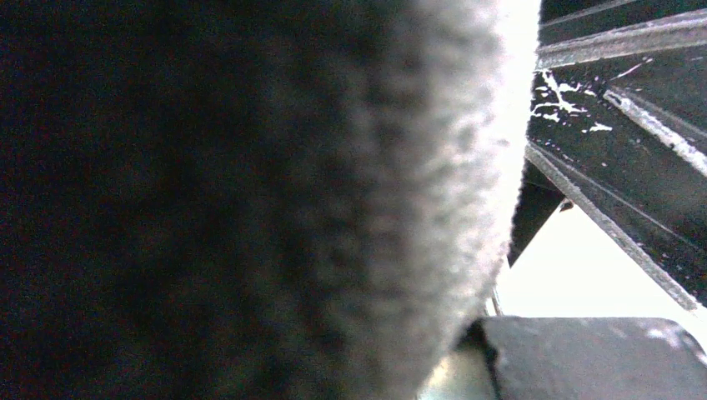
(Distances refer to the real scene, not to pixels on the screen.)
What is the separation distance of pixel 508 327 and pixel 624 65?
64 millimetres

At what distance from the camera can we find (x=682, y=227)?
77mm

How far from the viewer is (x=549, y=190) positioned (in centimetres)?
21.1

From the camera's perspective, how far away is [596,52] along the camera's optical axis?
7.4cm

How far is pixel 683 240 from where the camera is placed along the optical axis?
0.078 m

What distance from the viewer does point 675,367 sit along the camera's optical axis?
0.098ft

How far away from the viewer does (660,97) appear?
2.73 inches

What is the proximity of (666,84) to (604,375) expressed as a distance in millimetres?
66

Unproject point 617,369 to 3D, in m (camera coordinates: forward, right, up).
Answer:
(0.030, 0.022, -0.014)

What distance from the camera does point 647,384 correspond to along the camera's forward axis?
29mm

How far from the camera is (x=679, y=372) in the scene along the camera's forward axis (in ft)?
0.097

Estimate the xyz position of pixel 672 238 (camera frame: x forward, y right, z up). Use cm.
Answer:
(7.8, 6.9, -0.9)

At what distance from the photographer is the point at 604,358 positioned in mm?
30

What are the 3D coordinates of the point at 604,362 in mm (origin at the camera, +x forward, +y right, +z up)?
(30, 21, -14)
